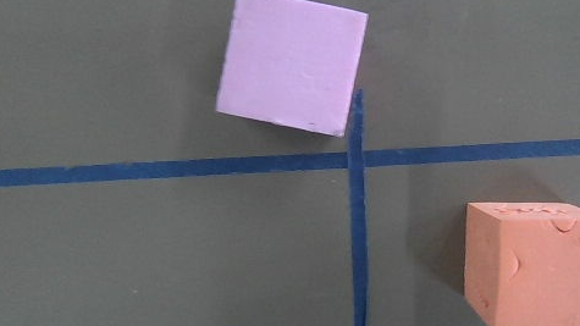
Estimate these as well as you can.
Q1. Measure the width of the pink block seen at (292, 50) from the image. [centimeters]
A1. ~6.0 centimeters

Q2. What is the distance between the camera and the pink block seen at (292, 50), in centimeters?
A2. ~26.5 centimeters

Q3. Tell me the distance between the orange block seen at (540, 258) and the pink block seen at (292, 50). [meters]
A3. ~0.159 meters

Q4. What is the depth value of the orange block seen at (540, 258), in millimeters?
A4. ~283 millimeters

